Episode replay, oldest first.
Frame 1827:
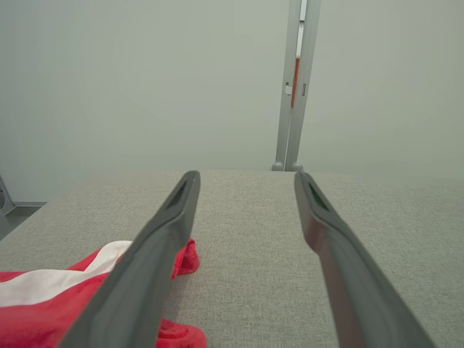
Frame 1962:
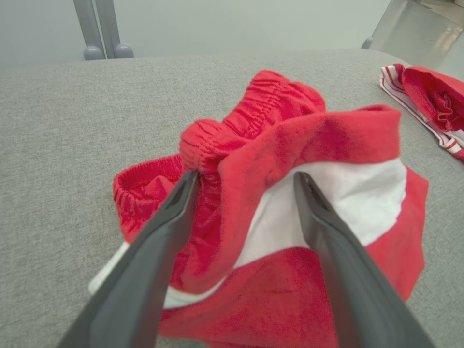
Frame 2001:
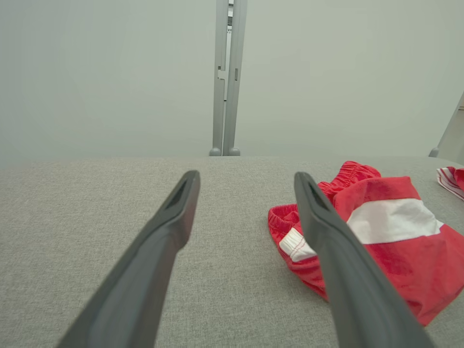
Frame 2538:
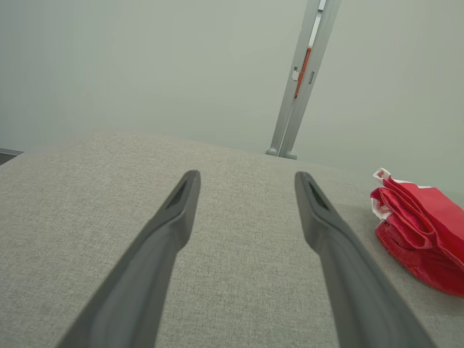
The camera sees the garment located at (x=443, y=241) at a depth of 219 millimetres.
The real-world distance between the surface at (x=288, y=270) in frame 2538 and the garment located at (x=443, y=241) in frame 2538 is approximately 154 millimetres.
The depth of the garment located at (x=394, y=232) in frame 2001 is 200 millimetres.
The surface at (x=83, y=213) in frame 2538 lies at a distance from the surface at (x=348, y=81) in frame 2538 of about 724 millimetres.
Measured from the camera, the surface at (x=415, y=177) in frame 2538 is 817 millimetres away.
